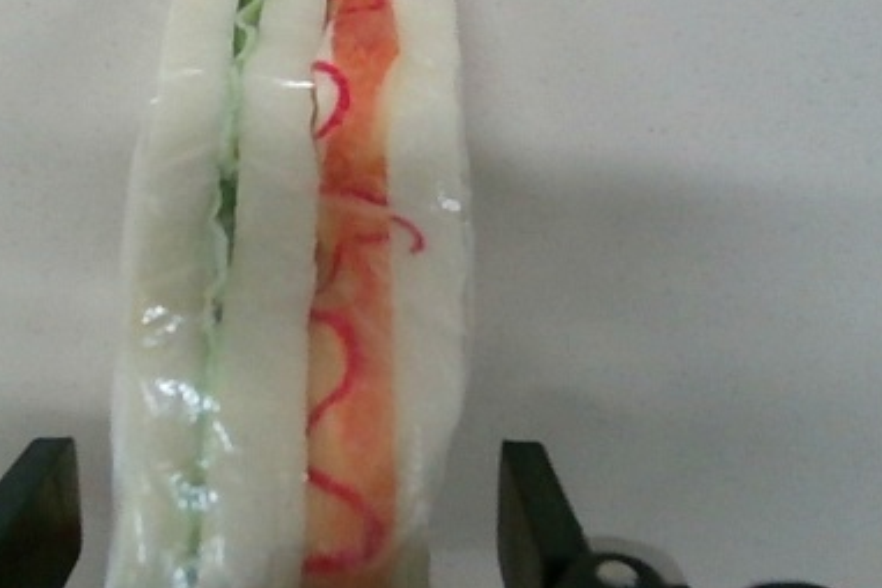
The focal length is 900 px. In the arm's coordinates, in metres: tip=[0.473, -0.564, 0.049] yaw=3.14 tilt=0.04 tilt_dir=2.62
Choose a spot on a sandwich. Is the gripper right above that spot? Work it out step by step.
Sandwich: at (297, 285)
Spot straight below the gripper: (294, 468)
Offset right in the picture ≈ 0.003 m
Offset up in the picture ≈ 0.045 m
Picture right, in the arm's axes = (cos(yaw), sin(yaw)) = (cos(3.14), sin(3.14)) = (-1.000, 0.002)
Picture up, in the arm's axes = (-sin(yaw), cos(yaw)) = (-0.002, -1.000)
Move = offset right × picture right + offset up × picture up = 0.003 × (-1.000, 0.002) + 0.045 × (-0.002, -1.000) = (-0.003, -0.045) m
New position = tip + move = (0.473, -0.564) + (-0.003, -0.045) = (0.470, -0.609) m
Length of the move = √((-0.003)² + (-0.045)²) = 0.045 m
Lined up (within 0.02 m)? 0.045 ≥ 0.02, so no
